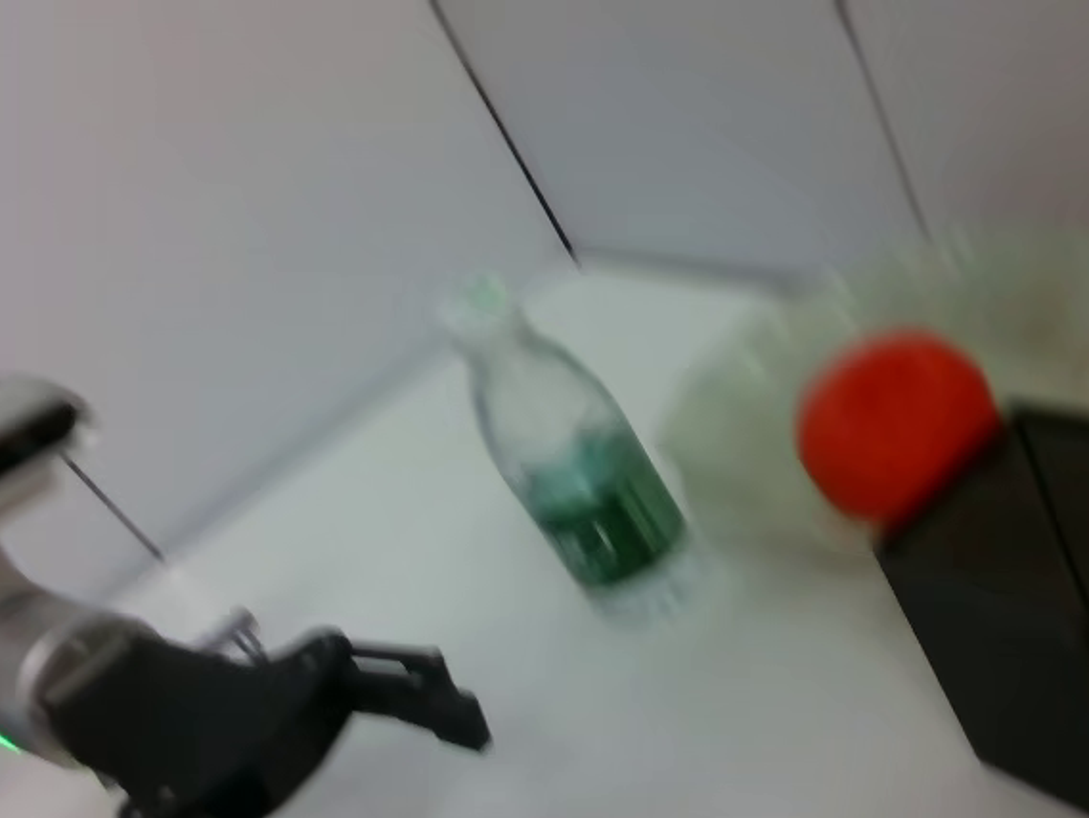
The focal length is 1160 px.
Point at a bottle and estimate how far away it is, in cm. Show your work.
Location: (559, 439)
Edge pixels: (512, 490), (620, 414)
Apparent size = √((620 − 512)² + (490 − 414)²) = 132 px
Actual size ≈ 5.8 cm
Depth = focal length × actual size ÷ apparent size = 1160 × 5.8 ÷ 132 = 51.0 cm
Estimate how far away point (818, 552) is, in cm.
52.9
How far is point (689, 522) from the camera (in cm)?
59.6
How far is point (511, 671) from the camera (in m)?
0.568
